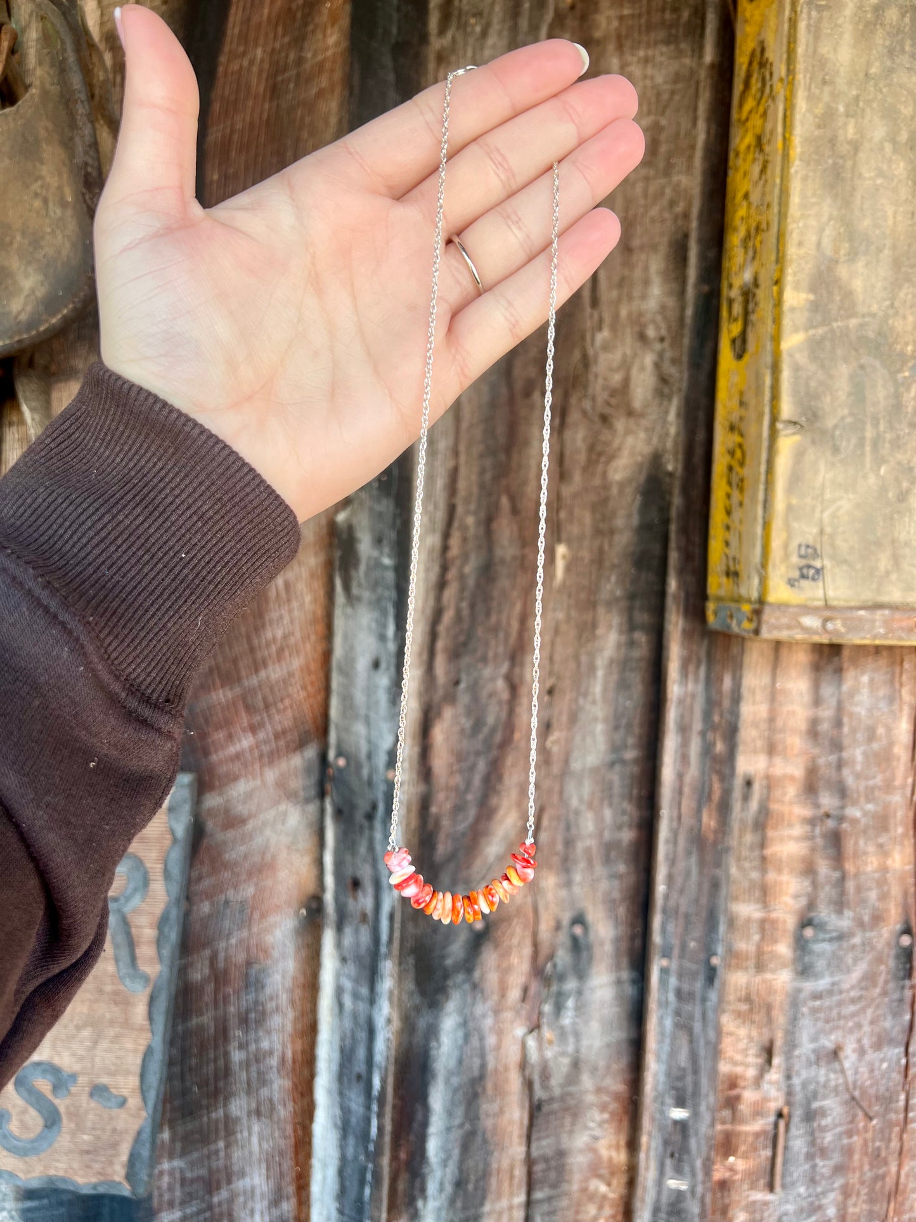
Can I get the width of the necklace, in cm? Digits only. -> 3.4
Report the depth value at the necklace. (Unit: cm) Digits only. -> 28.9
